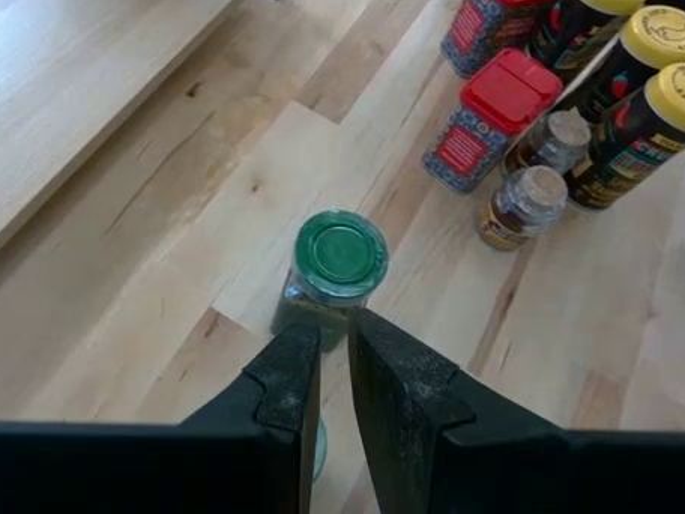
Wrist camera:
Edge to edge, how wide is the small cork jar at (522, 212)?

~4.2 centimetres

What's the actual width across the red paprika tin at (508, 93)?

~4.3 centimetres

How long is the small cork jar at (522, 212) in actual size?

~6.5 centimetres

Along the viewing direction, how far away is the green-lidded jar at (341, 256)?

~22.4 centimetres

